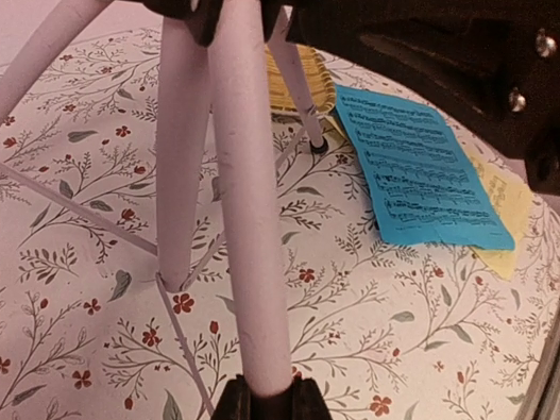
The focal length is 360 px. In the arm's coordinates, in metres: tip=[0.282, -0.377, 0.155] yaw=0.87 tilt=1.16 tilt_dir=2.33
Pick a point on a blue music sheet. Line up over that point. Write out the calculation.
Blue music sheet: at (429, 198)
Spot straight below the gripper: (271, 393)
Offset right in the image ≈ 0.224 m
Offset up in the image ≈ 0.245 m
Image right, in the arm's axes = (cos(yaw), sin(yaw)) = (cos(0.87), sin(0.87)) = (0.645, 0.764)
Image up, in the arm's axes = (-sin(yaw), cos(yaw)) = (-0.764, 0.645)
Move = offset right × image right + offset up × image up = 0.224 × (0.645, 0.764) + 0.245 × (-0.764, 0.645) = (-0.043, 0.329) m
Target = tip + move = (0.282, -0.377) + (-0.043, 0.329) = (0.239, -0.048) m
Distance to move = √((-0.043)² + 0.329²) = 0.332 m
Lined up before moving (within 0.02 m)? 0.332 ≥ 0.02, so no
